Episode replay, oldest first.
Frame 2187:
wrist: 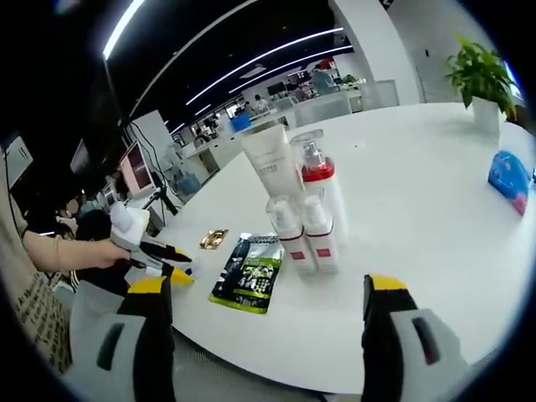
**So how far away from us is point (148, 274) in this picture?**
24.9 centimeters.

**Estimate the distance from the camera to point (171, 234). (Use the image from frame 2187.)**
55.1 centimeters.

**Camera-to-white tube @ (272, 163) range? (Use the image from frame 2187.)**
20.7 centimeters.

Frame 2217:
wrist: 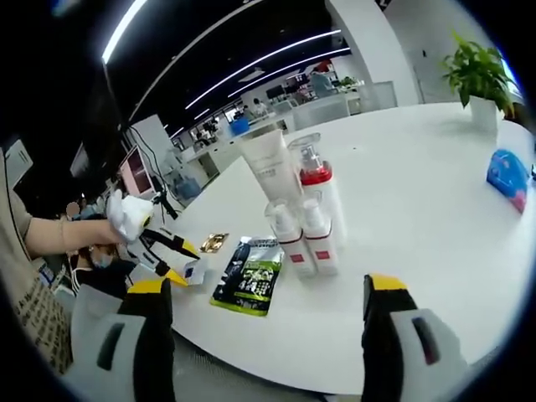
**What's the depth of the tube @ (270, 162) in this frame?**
20.8 centimeters.

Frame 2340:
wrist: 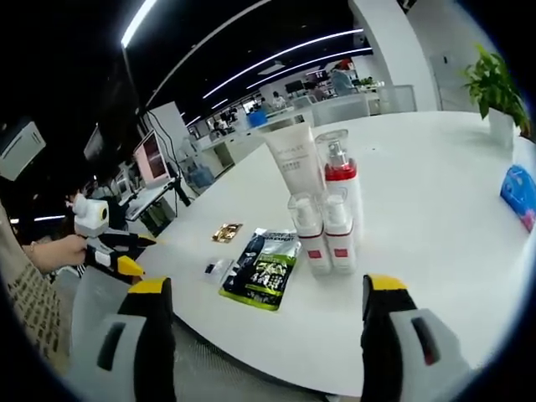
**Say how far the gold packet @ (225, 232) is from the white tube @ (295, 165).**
28.0 centimeters.

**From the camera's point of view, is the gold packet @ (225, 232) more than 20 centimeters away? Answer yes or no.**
Yes.

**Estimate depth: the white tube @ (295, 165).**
20.6 centimeters.

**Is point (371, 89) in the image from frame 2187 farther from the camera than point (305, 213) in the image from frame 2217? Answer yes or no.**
Yes.

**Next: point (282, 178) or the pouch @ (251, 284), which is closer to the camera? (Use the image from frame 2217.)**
Point (282, 178).

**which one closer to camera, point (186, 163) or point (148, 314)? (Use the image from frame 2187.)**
Point (148, 314).

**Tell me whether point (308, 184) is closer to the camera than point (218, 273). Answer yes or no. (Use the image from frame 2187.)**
Yes.

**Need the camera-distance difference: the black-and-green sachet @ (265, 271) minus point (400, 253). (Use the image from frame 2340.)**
8.2 centimeters.

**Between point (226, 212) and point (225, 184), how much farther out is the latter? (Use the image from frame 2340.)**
23.9 centimeters.

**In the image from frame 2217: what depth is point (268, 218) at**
18.5 centimeters.

